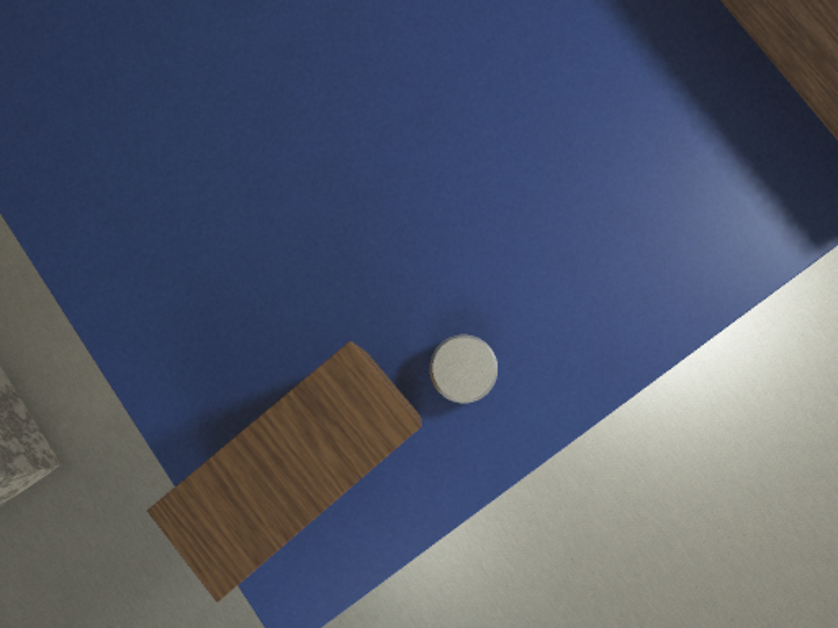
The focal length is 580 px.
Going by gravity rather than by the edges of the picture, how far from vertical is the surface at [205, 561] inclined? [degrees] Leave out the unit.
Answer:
90
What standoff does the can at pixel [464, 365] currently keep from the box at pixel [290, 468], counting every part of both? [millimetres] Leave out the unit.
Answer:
37
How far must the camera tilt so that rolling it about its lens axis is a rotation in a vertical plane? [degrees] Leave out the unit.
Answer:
83
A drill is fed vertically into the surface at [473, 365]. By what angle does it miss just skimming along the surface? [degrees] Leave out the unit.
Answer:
90
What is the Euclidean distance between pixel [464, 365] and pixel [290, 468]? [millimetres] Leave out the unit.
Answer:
257
